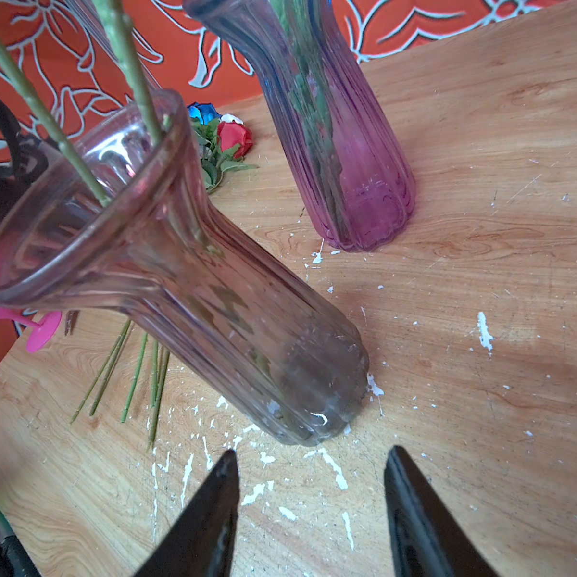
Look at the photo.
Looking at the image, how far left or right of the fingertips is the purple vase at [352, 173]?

2.8 centimeters to the right

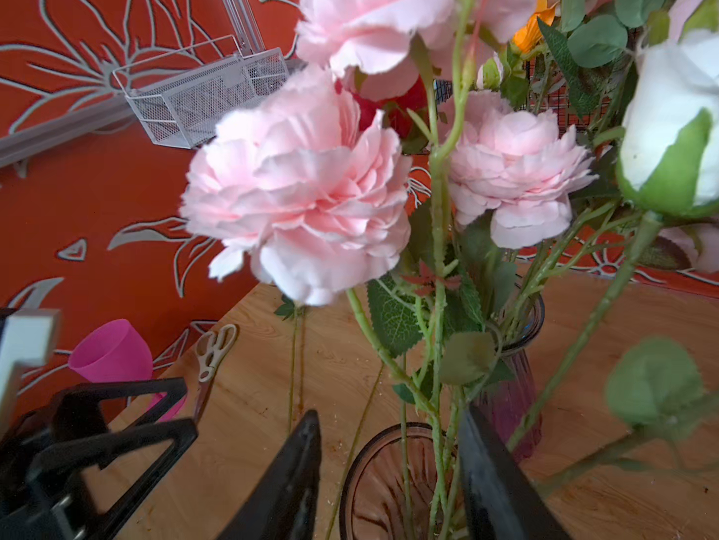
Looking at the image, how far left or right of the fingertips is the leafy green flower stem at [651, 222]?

10.0 centimeters to the right

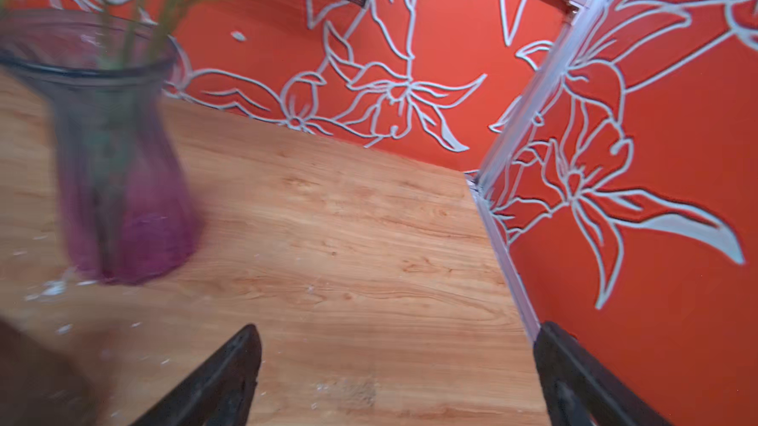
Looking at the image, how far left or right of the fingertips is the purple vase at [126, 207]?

24.9 centimeters to the left

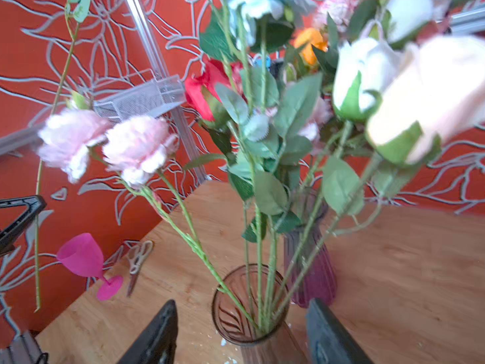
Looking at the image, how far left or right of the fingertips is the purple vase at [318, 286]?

14.1 centimeters to the right

